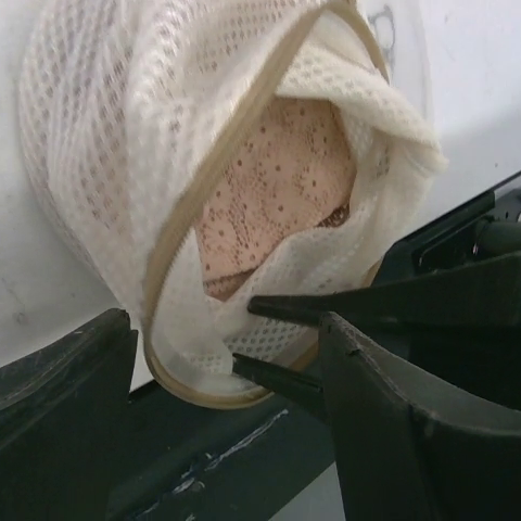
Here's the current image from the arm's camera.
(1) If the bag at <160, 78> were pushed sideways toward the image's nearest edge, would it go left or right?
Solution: left
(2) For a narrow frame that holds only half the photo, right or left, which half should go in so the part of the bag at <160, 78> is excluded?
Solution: right
